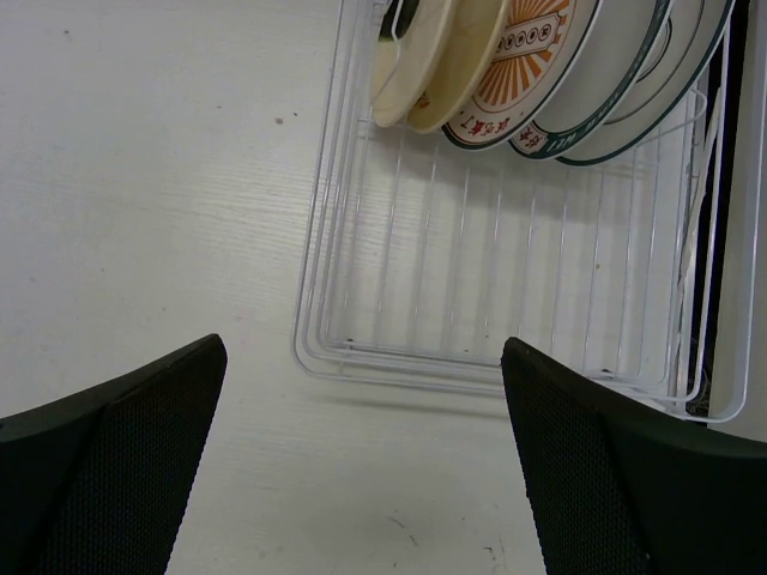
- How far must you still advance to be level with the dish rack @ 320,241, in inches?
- Looks like 8.7 inches.
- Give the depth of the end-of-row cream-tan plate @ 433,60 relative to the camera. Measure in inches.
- Estimated at 13.0 inches.
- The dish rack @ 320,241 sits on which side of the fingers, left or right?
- Left, as far as I can tell.
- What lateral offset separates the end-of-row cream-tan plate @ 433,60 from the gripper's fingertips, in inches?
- I'd say 1.6 inches to the right.
